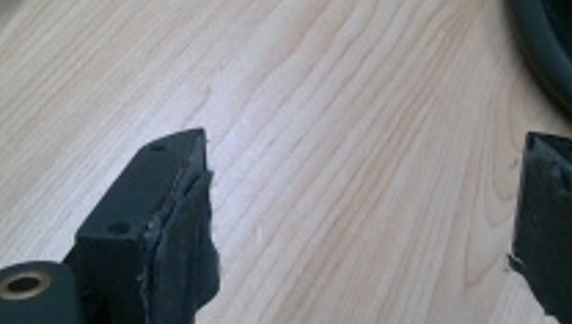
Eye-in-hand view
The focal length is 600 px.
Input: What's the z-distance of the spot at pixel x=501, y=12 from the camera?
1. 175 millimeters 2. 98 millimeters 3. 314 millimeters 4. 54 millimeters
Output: 3
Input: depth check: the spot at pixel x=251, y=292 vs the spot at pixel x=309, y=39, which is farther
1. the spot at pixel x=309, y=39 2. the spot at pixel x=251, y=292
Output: 1
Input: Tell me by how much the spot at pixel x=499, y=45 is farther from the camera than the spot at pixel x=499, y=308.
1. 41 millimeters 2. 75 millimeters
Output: 2
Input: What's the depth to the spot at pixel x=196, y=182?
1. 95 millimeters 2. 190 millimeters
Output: 1
